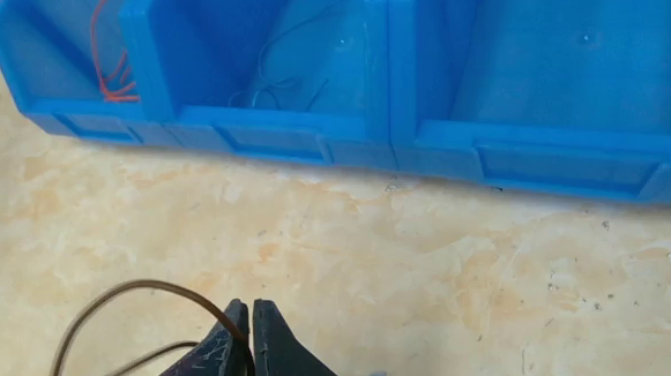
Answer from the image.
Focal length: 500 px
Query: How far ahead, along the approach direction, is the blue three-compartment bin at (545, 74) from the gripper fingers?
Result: 0.179 m.
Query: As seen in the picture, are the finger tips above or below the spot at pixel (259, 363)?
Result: Above.
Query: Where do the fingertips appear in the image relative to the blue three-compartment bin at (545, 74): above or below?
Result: Below.
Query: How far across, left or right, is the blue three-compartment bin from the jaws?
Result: Right: 0.168 m.
